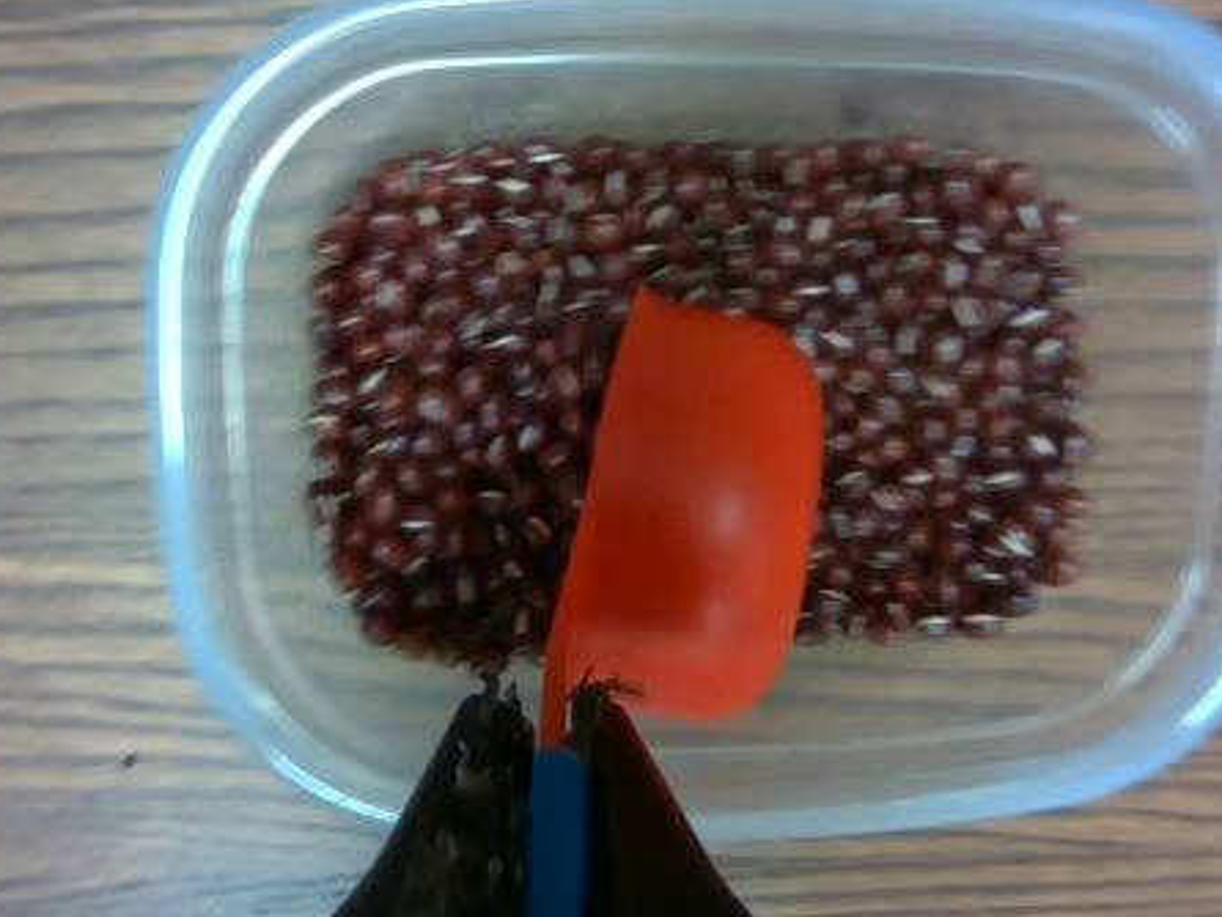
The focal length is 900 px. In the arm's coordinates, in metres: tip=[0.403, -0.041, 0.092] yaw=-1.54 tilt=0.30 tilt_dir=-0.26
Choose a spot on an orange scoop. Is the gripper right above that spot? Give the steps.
Orange scoop: pixel (690, 555)
Where the gripper would land: (539, 567)
Error right in the picture ≈ 0.019 m
Error up in the picture ≈ 0.011 m
Picture right, in the arm's axes = (cos(yaw), sin(yaw)) = (cos(-1.54), sin(-1.54)) = (0.031, -1.000)
Picture up, in the arm's axes = (-sin(yaw), cos(yaw)) = (1.000, 0.031)
Move = error right × picture right + error up × picture up = 0.019 × (0.031, -1.000) + 0.011 × (1.000, 0.031) = (0.012, -0.019) m
New position = tip + move = (0.403, -0.041) + (0.012, -0.019) = (0.415, -0.060) m
Distance to move = √(0.012² + (-0.019)²) = 0.022 m
Lined up (within 0.02 m)? 0.022 ≥ 0.02, so no
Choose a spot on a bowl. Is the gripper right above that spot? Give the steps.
Bowl: pixel (682, 42)
Where the gripper would land: (539, 567)
Error right in the picture ≈ 0.031 m
Error up in the picture ≈ 0.098 m
Picture right, in the arm's axes = (cos(yaw), sin(yaw)) = (cos(-1.54), sin(-1.54)) = (0.031, -1.000)
Picture up, in the arm's axes = (-sin(yaw), cos(yaw)) = (1.000, 0.031)
Move = error right × picture right + error up × picture up = 0.031 × (0.031, -1.000) + 0.098 × (1.000, 0.031) = (0.099, -0.028) m
New position = tip + move = (0.403, -0.041) + (0.099, -0.028) = (0.502, -0.069) m
Distance to move = √(0.099² + (-0.028)²) = 0.103 m
Lined up (within 0.02 m)? 0.103 ≥ 0.02, so no
